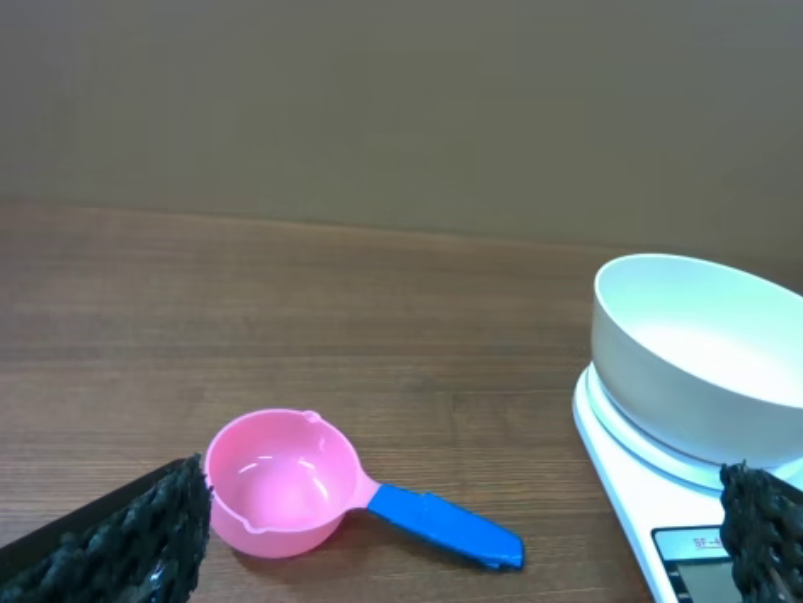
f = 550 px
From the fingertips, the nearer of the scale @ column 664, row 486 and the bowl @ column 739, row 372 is the scale.
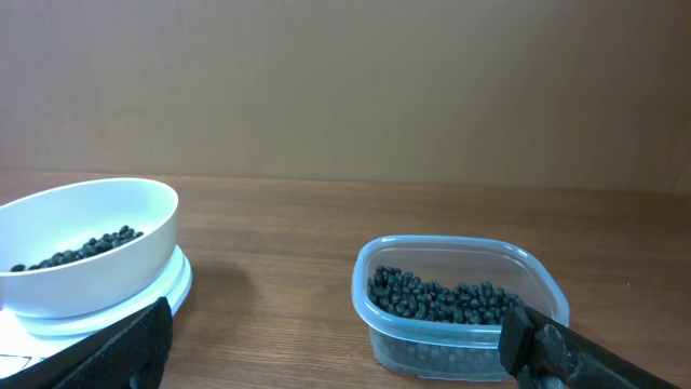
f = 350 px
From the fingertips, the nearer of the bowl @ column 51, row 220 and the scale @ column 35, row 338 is the scale.
